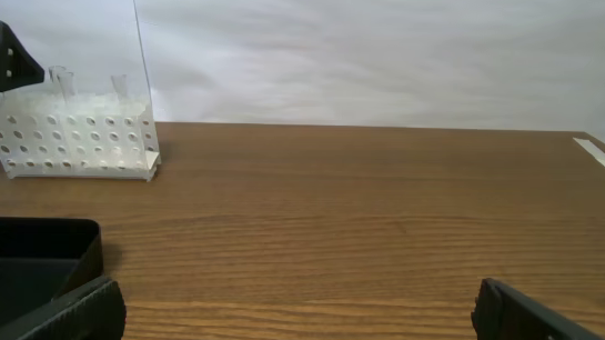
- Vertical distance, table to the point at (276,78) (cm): 7.9
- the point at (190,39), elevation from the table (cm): 13.5
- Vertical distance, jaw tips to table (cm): 17.3
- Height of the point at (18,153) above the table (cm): 3.1
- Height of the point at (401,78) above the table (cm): 8.6
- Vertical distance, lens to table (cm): 25.1
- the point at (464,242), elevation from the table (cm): 0.0
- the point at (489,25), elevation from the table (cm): 17.4
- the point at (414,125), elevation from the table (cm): 0.0
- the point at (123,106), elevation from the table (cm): 9.0
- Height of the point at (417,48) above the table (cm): 13.6
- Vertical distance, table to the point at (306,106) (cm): 3.3
